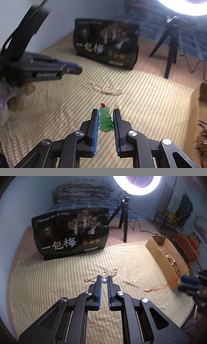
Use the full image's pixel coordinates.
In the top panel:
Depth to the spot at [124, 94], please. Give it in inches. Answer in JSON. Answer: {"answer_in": 11.5}
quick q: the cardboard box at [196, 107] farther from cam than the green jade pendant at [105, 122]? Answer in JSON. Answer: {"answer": true}
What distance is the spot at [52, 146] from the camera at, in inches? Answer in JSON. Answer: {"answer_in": 2.6}
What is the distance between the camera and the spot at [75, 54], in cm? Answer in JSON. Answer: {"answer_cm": 43.2}
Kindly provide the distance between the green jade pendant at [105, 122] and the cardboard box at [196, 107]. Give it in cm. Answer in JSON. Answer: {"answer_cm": 21.0}
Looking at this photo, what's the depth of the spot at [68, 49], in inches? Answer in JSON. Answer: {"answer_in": 18.3}
